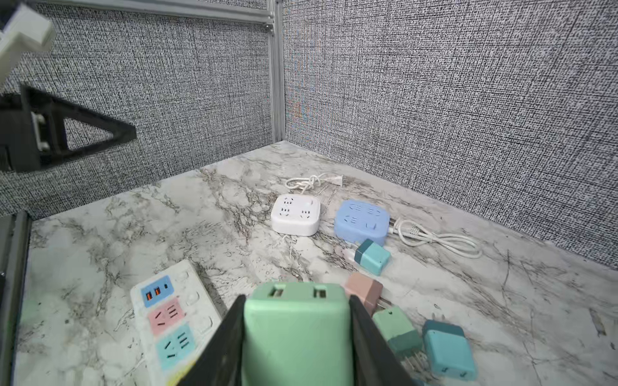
Depth estimate for pixel (172, 158), please. Report lengths in meters.
0.677
Tell me the distance from the camera to the green plug @ (295, 333). Report lengths in meters.
0.076
Quick one: depth of pixel (118, 320)? Report lengths in meters.
0.290
Looking at this photo, what's the depth of pixel (525, 233)? Report lengths in meters.
0.459
What's the range from the camera to pixel (268, 279)? Report lengths in meters.
0.345
Which is the far one, pixel (330, 241) or pixel (258, 336)?
pixel (330, 241)
For this image, determine the depth of pixel (174, 123). Report lengths in meters.
0.649
